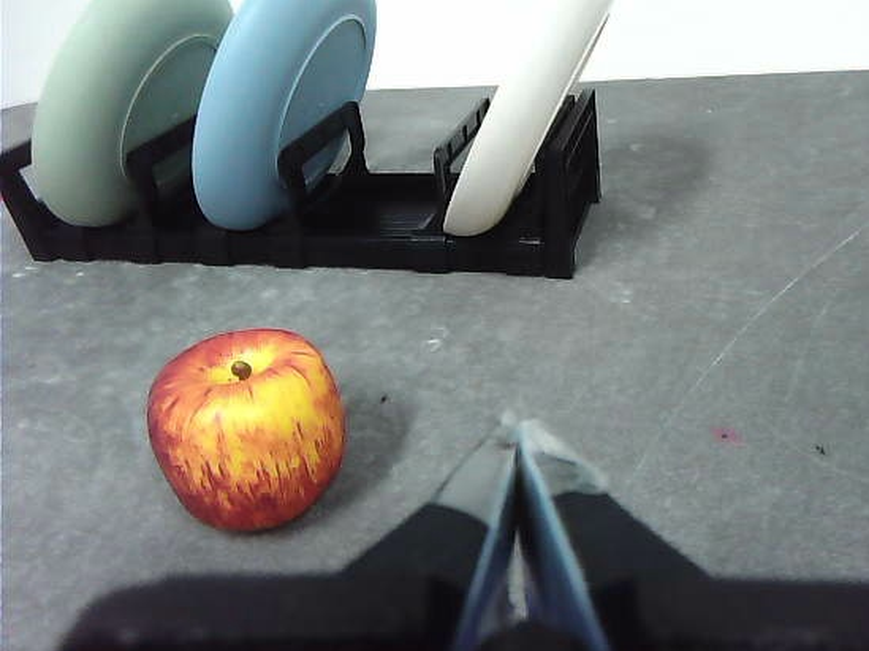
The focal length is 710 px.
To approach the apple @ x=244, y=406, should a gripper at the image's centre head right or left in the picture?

left

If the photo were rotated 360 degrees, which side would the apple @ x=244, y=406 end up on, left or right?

left

